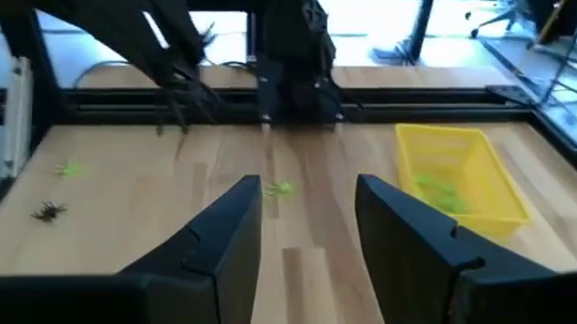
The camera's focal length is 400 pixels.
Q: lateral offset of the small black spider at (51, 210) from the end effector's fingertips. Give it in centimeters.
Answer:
26.3 cm left
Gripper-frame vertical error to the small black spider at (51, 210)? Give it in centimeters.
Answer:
19.3 cm down
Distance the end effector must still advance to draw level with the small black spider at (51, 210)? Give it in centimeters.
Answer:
roughly 28.8 cm
